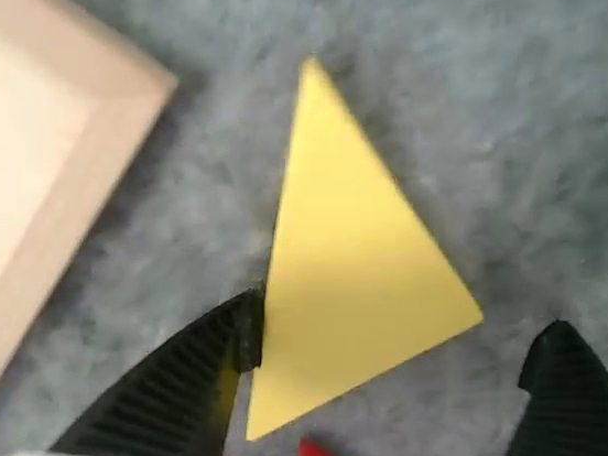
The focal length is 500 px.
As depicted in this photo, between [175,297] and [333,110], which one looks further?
[175,297]

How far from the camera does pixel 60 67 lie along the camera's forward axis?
0.087 metres

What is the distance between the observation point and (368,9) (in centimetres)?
9.2

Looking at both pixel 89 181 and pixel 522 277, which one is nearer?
pixel 89 181

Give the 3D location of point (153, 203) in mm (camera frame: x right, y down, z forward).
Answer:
(-33, -5, 109)

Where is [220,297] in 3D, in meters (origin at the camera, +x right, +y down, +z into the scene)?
(-0.020, 0.017, 0.119)

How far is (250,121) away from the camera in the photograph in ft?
0.331

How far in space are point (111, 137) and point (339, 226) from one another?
4.7 cm

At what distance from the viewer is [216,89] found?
0.098 metres

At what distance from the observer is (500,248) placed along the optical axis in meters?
0.113

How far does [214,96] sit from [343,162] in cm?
2.9

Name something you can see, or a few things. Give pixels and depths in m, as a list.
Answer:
- yellow triangle [356, 241]: 0.103 m
- wooden tray [80, 153]: 0.094 m

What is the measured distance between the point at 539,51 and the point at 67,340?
0.125 metres

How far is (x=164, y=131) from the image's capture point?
0.334ft

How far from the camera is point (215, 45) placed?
95mm

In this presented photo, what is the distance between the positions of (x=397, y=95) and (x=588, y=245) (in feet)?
0.186

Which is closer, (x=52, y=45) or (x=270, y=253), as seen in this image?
(x=52, y=45)

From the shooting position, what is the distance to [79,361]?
0.129 metres
